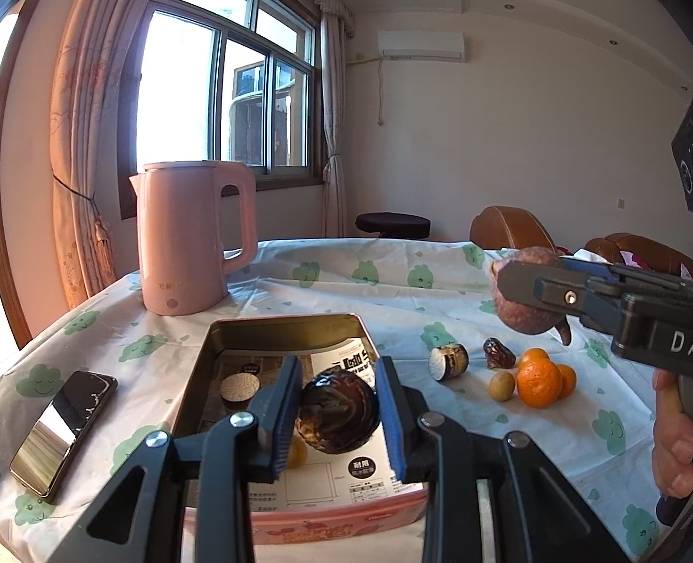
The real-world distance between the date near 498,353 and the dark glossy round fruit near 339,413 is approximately 9 in.
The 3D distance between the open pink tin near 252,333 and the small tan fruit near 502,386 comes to 10 in.
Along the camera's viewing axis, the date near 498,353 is 10 in out.
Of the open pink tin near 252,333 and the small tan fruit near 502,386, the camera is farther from the open pink tin.
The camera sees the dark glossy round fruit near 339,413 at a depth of 4 in.
